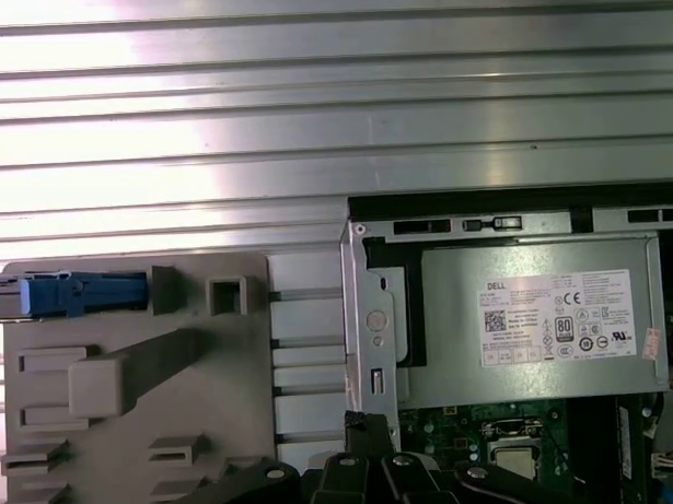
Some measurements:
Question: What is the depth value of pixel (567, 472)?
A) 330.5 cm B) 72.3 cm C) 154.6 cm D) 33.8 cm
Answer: D

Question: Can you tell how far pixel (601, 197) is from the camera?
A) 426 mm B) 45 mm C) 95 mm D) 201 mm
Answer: D

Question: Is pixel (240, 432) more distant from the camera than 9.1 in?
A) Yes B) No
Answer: A

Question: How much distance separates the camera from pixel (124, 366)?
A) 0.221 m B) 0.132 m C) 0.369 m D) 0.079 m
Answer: A

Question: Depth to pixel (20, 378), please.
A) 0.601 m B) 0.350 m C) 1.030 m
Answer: B

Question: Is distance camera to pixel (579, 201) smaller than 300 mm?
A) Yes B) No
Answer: A

